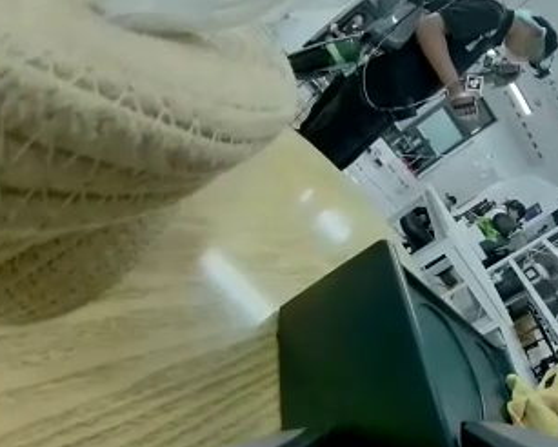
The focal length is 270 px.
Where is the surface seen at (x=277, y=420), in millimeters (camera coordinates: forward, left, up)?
(119, 8, -97)

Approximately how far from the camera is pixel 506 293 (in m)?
2.425

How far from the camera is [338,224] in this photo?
0.318 m

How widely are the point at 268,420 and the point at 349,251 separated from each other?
20.9 cm

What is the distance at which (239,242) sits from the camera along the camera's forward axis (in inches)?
7.43

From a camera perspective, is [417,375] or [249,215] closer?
[417,375]

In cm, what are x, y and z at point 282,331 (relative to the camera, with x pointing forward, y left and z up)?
(15.8, 0.0, -6.3)

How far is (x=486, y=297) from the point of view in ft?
3.052

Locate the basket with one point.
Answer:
(2, 131)

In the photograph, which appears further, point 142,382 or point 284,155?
point 284,155

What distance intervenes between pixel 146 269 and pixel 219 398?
0.068 meters

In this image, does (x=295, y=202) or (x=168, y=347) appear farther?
(x=295, y=202)

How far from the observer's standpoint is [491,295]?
971mm

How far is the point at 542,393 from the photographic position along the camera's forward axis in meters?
0.122

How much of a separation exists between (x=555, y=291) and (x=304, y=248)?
284.2 centimetres

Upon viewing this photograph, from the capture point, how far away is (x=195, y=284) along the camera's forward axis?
14.8 cm

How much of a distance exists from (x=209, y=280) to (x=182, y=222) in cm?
3.8

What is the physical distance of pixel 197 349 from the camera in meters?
0.124
